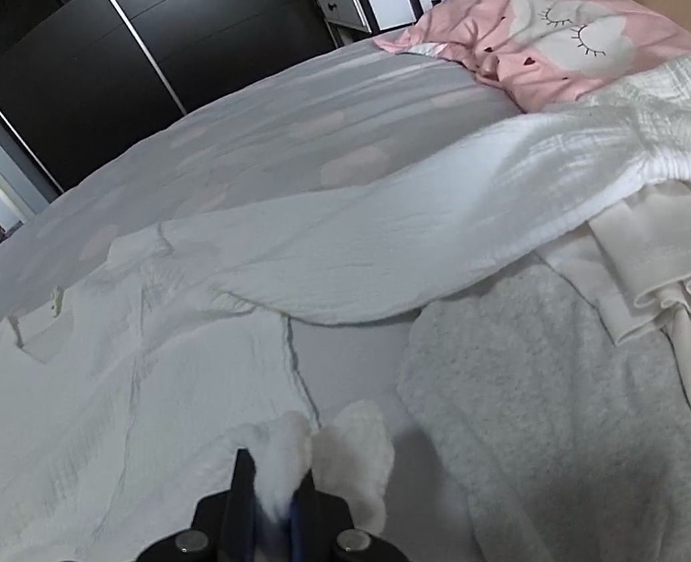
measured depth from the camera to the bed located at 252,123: 59.9 centimeters
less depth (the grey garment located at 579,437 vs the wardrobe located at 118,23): the grey garment
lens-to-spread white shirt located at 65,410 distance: 27.6 centimeters
